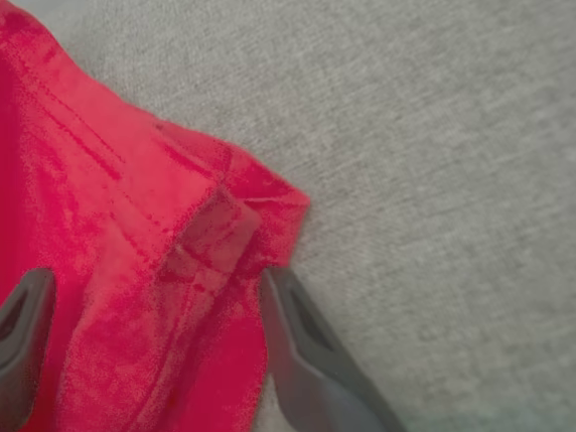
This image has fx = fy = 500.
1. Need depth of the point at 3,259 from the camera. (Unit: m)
0.111 m.
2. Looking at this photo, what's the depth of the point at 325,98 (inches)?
4.0 in.
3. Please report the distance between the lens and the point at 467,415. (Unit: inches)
2.9 in.
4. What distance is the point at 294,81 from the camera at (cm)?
10.7 cm.
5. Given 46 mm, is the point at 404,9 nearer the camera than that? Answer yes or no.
No.
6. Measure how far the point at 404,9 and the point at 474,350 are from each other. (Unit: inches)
2.6 in.
